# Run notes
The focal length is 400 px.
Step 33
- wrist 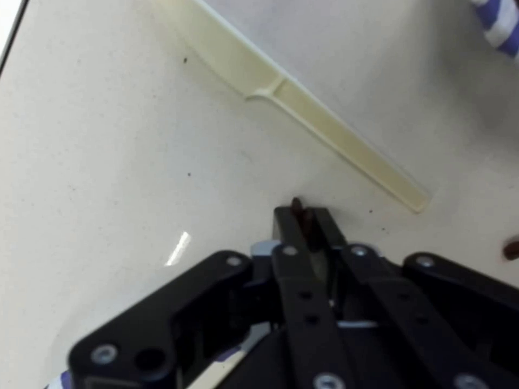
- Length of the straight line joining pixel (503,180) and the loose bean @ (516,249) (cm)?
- 3.4 cm
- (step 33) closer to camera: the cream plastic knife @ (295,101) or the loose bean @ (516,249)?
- the cream plastic knife
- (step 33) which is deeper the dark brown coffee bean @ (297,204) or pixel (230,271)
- the dark brown coffee bean @ (297,204)
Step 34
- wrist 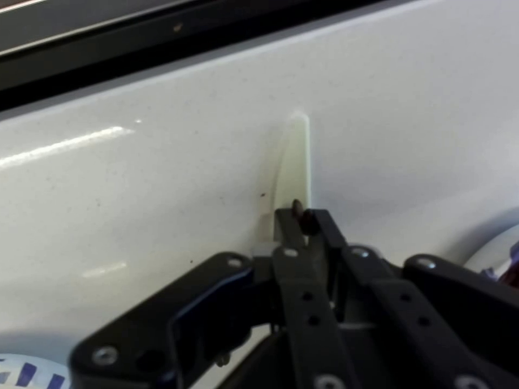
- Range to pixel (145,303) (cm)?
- 9.9 cm
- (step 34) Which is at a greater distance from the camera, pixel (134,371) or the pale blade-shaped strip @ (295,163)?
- the pale blade-shaped strip @ (295,163)
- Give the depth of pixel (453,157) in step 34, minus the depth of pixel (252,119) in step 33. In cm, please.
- 2.7 cm
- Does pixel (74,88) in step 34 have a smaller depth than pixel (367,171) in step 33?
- no
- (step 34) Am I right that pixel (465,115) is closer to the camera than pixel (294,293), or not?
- no
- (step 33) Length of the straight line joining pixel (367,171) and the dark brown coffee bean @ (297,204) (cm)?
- 3.2 cm
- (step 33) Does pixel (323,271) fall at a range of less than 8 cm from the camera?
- no
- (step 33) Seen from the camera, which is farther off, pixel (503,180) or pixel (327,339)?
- pixel (503,180)
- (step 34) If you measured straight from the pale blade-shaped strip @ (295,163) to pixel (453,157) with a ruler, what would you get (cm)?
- 7.3 cm
